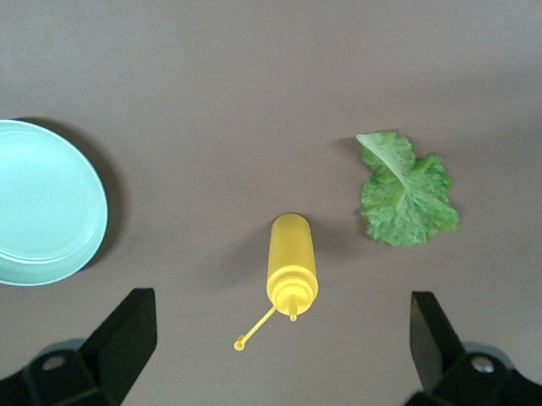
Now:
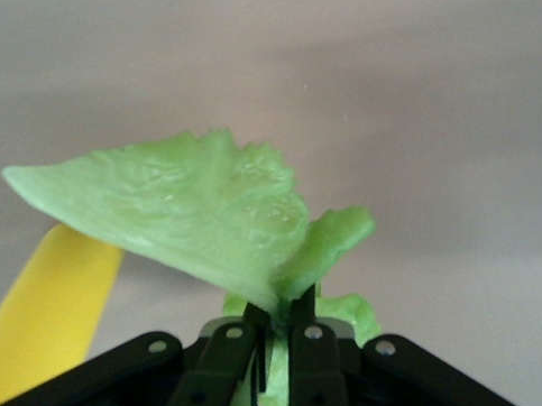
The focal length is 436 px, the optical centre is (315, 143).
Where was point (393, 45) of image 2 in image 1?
[443, 115]
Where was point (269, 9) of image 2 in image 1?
[388, 103]
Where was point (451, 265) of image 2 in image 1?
[489, 241]
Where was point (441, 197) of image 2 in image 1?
[476, 195]
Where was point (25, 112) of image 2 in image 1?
[277, 156]
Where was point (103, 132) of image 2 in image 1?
[310, 165]
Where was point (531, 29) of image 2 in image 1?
[505, 104]
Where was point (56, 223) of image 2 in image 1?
[278, 218]
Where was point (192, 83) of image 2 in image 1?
[353, 138]
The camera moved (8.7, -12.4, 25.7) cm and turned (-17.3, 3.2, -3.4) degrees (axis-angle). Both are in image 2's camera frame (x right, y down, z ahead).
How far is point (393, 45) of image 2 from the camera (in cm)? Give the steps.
Match in image 1: (443, 115)
Lens distortion: small
Without the rotation = (443, 115) rotated by (17.3, -3.2, 3.4) degrees = (430, -15)
Shift in y = -15 - 45 = -60 px
Pixels from centre = -15 - 143 = -158 px
Depth = (focal length × move down - pixels from centre × move ahead) / shift = (436 × (-12.4) - (-158) × 25.7) / (-60) = (-5406.4 - (-4060.6)) / (-60) = -1345.8 / (-60) = 22.4 cm
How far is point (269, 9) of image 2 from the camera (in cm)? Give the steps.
Match in image 1: (388, 103)
Lens distortion: small
Without the rotation = (388, 103) rotated by (17.3, -3.2, 3.4) degrees = (374, -33)
Shift in x = 374 - 269 = 105 px
Pixels from centre = 374 - 315 = 59 px
Depth = (focal length × move right - pixels from centre × move ahead) / shift = (436 × 8.7 - 59 × 25.7) / 105 = (3793.2 - 1516.3) / 105 = 2276.9 / 105 = 21.7 cm
